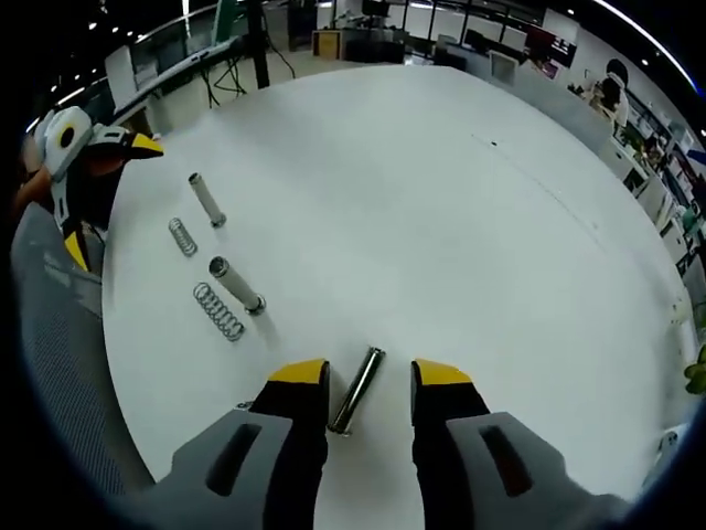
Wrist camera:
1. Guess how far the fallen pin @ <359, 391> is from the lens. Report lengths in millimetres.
122 millimetres
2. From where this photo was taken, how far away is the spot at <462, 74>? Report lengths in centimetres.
61.6 centimetres
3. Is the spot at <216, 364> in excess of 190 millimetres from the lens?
nope
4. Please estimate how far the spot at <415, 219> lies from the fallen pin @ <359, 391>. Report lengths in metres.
0.144 metres
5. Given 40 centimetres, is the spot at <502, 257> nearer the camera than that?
yep
